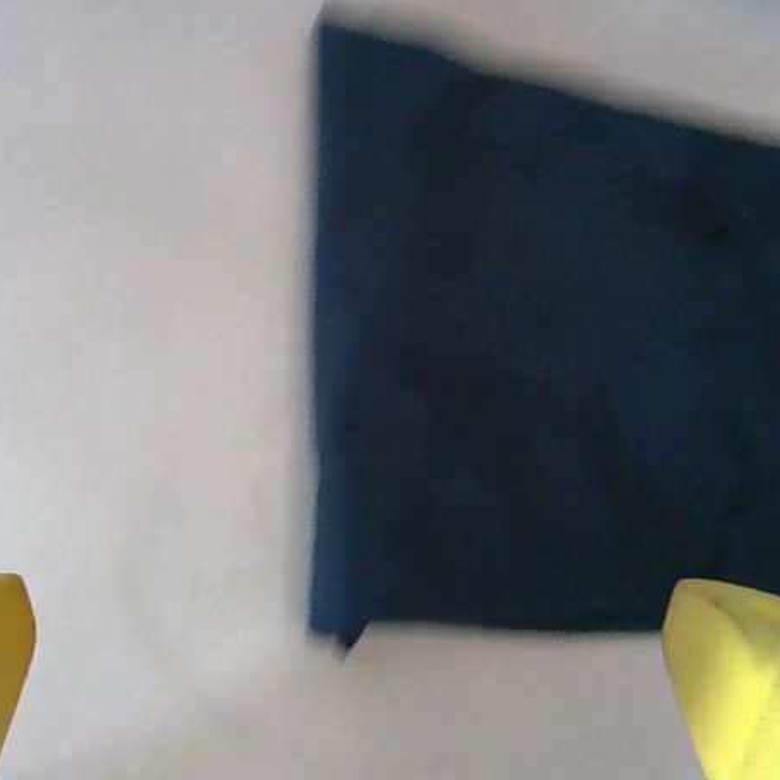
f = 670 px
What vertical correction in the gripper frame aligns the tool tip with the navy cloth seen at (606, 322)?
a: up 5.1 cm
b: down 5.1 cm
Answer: b: down 5.1 cm
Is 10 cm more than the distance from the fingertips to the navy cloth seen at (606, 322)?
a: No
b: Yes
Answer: a: No
